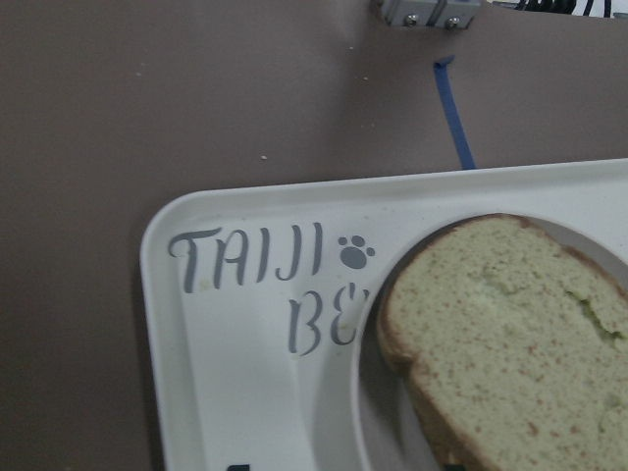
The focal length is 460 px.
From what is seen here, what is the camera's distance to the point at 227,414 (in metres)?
0.204

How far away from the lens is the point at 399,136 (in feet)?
0.938

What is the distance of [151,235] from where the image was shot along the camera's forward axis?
8.46 inches

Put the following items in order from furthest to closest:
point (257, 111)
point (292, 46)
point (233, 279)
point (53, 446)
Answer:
1. point (292, 46)
2. point (257, 111)
3. point (233, 279)
4. point (53, 446)

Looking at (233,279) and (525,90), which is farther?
(525,90)

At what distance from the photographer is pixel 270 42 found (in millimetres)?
290

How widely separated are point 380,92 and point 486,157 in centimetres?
8.0

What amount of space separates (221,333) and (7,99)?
0.165 m

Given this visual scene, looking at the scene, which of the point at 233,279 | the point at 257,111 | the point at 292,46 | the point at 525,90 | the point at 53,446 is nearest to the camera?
the point at 53,446

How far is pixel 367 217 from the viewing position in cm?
25.7

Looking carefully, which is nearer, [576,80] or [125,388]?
[125,388]

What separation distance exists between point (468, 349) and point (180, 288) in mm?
133

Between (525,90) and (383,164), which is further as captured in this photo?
(525,90)

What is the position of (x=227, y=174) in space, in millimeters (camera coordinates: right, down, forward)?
(-48, -35, 249)

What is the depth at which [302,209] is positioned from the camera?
0.817 feet

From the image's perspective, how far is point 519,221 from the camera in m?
0.226

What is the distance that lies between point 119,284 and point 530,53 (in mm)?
328

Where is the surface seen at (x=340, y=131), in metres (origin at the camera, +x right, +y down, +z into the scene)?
(0.015, -0.064, 0.277)

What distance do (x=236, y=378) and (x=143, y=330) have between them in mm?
48

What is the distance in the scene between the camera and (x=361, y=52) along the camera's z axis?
0.305 metres

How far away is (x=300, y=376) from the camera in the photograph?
0.712 ft

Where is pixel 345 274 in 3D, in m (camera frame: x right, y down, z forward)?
(0.017, 0.019, 0.241)

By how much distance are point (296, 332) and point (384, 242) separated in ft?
0.232
